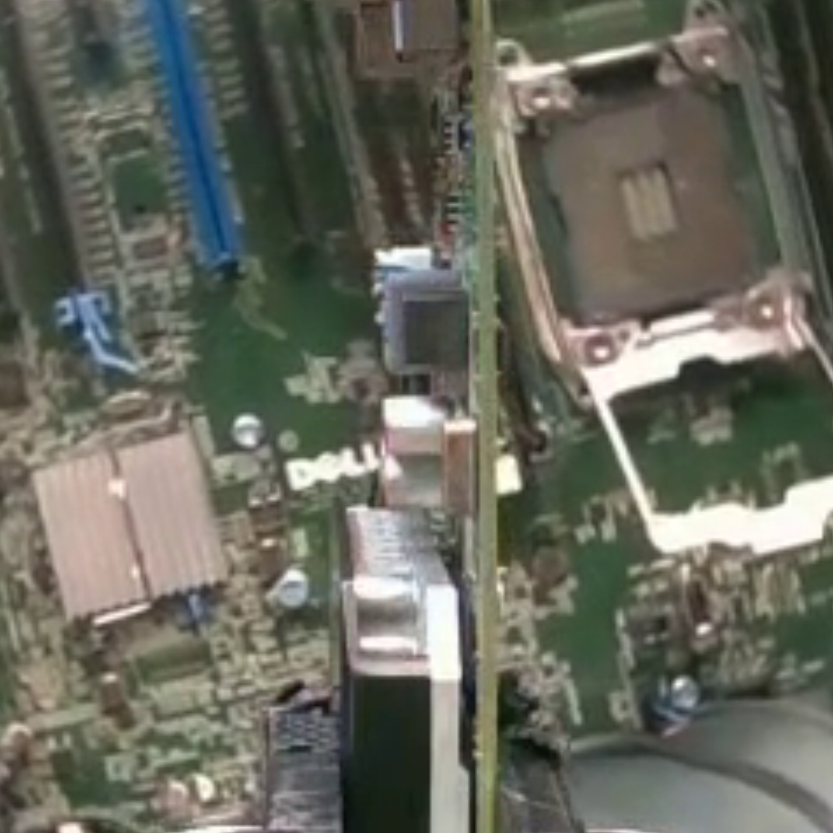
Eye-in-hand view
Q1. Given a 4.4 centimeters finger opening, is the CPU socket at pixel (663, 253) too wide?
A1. Yep.

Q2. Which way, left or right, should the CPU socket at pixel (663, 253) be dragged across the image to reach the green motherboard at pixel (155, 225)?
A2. left

